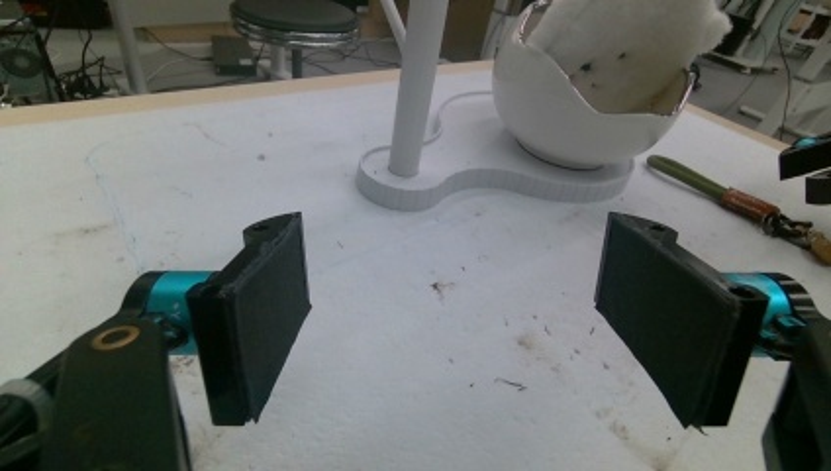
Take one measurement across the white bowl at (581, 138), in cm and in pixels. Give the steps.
Real size: about 12.3 cm
Edge pixels: (498, 56), (659, 138)
Size in pixels = sqrt((659 - 498)^2 + (138 - 56)^2) = 181 px
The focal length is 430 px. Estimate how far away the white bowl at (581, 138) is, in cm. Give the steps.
Depth = focal length * real size / size in pixels = 430 * 12.3 / 181 = 29.2 cm
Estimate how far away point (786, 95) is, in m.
2.164
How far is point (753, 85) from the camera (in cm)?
327.2
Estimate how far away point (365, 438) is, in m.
0.155
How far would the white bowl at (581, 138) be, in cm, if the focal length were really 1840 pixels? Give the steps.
Depth = focal length * real size / size in pixels = 1840 * 12.3 / 181 = 125.0 cm
